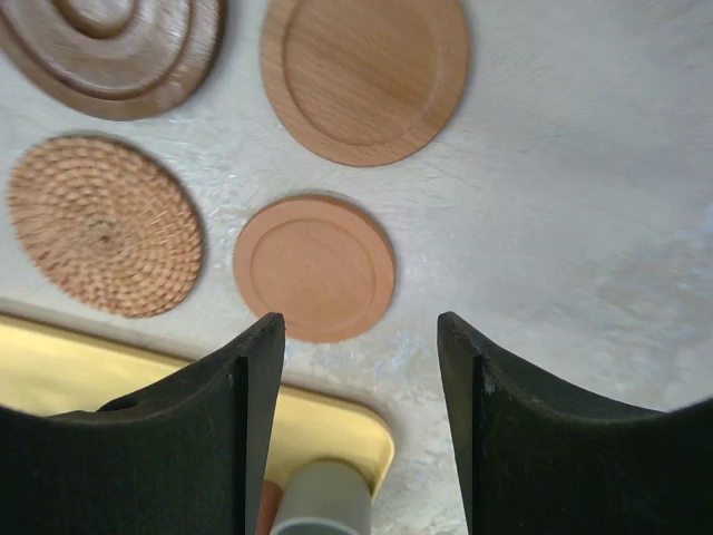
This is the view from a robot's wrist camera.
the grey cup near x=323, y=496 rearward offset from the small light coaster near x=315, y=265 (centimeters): 4.5
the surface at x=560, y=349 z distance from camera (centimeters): 25.9
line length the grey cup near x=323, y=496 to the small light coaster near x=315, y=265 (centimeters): 15.6
